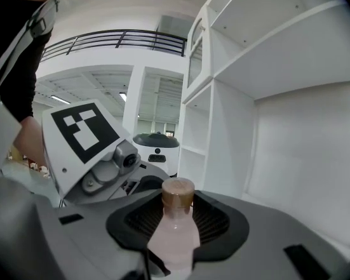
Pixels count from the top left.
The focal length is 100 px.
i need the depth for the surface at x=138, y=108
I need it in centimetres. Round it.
Around 167 cm.
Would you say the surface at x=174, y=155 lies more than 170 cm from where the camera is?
No.
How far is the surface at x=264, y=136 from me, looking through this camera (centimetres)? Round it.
Around 31 cm.
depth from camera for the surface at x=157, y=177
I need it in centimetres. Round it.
Around 13 cm.
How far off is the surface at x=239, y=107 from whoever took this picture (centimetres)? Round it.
Around 31 cm.
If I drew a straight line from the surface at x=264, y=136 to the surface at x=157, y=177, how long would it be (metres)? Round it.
Around 0.45 m.
